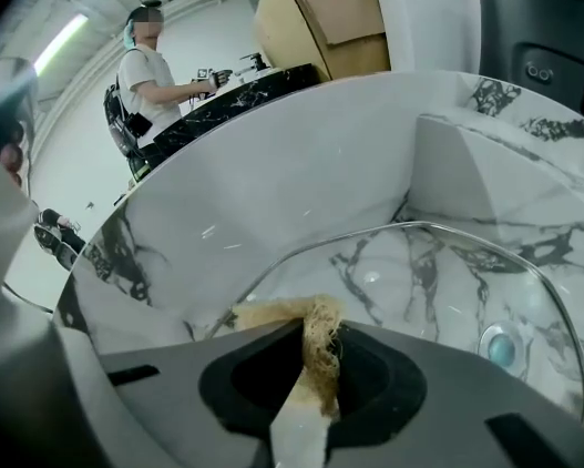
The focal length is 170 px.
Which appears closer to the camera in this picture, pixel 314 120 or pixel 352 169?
pixel 314 120

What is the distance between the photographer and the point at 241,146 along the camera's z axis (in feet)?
0.301

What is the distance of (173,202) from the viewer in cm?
9.6

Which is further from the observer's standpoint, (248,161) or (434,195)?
(434,195)

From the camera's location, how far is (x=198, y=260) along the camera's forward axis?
0.129 metres

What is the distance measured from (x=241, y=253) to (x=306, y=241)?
63mm

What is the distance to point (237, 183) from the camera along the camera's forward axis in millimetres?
105

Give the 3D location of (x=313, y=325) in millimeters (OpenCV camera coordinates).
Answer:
(12, 57, 96)

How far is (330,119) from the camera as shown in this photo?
0.315ft

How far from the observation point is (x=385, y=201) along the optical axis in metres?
0.171

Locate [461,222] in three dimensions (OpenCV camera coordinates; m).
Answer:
(0.166, -0.012, 0.116)

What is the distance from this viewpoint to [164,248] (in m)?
0.111

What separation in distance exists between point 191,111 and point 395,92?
504mm

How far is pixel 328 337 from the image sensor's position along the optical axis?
3.57 inches

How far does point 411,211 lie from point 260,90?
1.619 ft

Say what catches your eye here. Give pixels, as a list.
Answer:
- drain (498, 345)
